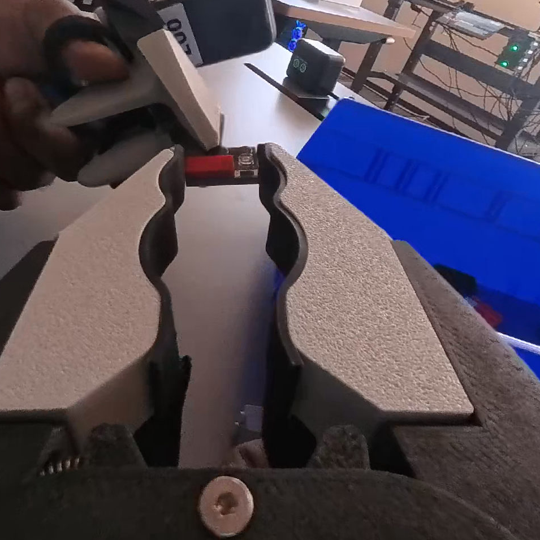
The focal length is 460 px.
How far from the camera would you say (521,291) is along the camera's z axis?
0.385 meters

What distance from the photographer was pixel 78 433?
0.066 metres

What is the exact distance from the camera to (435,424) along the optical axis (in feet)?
0.232

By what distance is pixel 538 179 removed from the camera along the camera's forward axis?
0.335 meters

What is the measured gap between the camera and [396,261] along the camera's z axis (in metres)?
0.095

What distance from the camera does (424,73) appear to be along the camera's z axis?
11.999 feet

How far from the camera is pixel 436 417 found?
71 mm

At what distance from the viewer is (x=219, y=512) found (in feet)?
0.191

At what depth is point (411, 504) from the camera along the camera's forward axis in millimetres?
58
